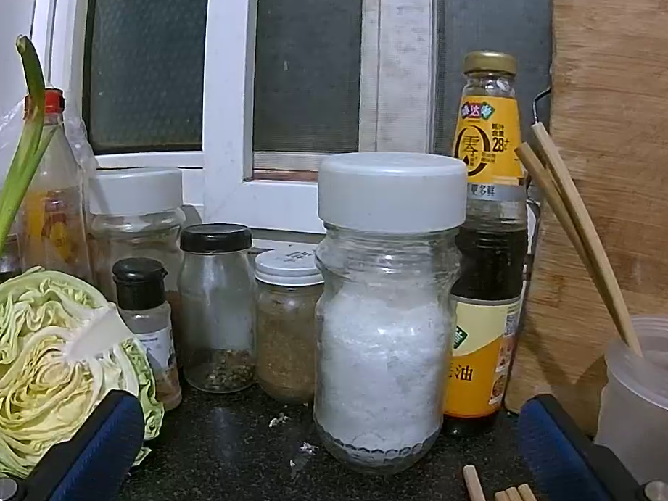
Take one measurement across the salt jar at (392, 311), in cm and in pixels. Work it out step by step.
Physical size ≈ 7.4 cm
Edges: (316, 310), (453, 313)
Size in pixels = sqrt((453 - 316)^2 + (313 - 310)^2) = 137 px
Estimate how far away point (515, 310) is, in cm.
25.8
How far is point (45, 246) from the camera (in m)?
0.305
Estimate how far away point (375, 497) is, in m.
0.226
